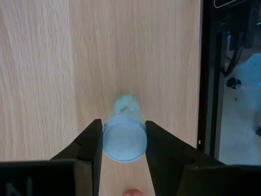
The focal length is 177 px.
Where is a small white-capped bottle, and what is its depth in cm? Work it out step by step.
Pixel: (124, 141)
Edge pixels: (103, 128), (145, 128)
Apparent size = 145 - 103 = 42 px
Real size ≈ 2.3 cm
Depth = focal length * real size / apparent size = 177 * 2.3 / 42 = 9.7 cm
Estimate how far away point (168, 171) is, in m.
0.075
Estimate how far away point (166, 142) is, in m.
0.077
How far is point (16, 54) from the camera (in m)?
0.152
